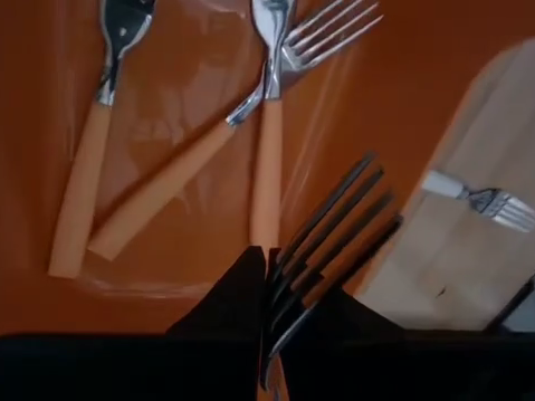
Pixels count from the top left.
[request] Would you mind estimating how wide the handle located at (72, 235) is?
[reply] 1.6 cm
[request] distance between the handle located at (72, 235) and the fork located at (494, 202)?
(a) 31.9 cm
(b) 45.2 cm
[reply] a
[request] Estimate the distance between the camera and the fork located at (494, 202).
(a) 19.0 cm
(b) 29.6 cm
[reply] b
